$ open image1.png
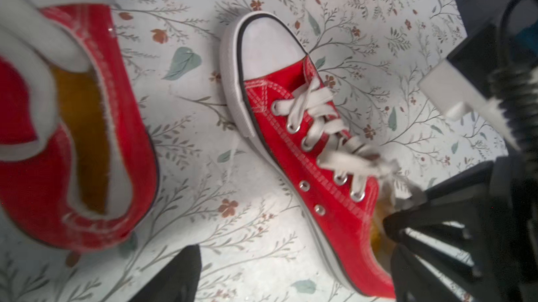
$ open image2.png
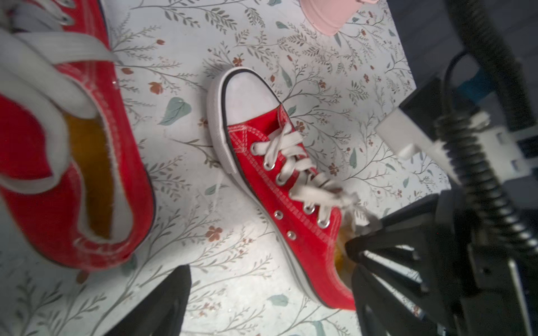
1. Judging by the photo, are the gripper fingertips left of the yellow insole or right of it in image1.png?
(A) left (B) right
B
